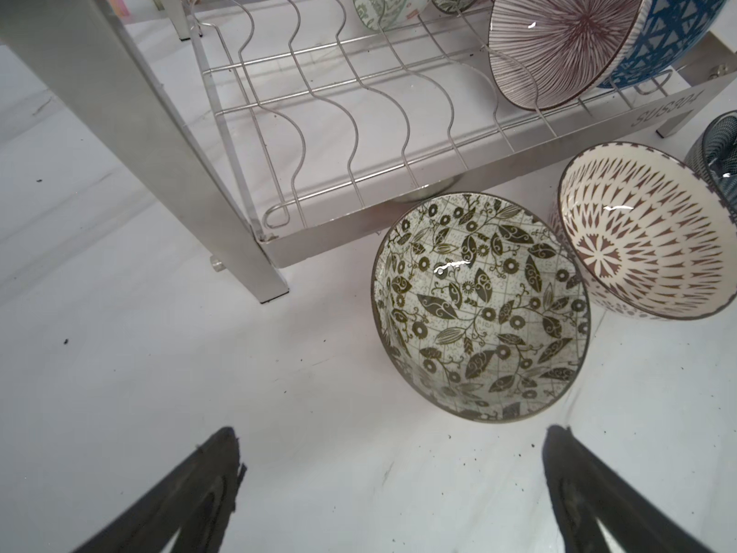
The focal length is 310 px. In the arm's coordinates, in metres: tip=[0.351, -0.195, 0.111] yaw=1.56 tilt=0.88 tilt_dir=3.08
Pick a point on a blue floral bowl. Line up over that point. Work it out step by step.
Blue floral bowl: at (680, 20)
Spot straight below the gripper: (377, 430)
Error right in the image ~ 0.196 m
Error up in the image ~ 0.234 m
Image right, in the arm's axes = (cos(yaw), sin(yaw)) = (cos(1.56), sin(1.56)) = (0.011, 1.000)
Image up, in the arm's axes = (-sin(yaw), cos(yaw)) = (-1.000, 0.011)
Move = error right * image right + error up * image up = 0.196 * (0.011, 1.000) + 0.234 * (-1.000, 0.011) = (-0.232, 0.199) m
New position = tip + move = (0.351, -0.195) + (-0.232, 0.199) = (0.119, 0.004) m
Length of the move = sqrt((-0.232)**2 + 0.199**2) = 0.306 m
Lined up before moving (within 0.02 m)? 0.306 >= 0.02, so no
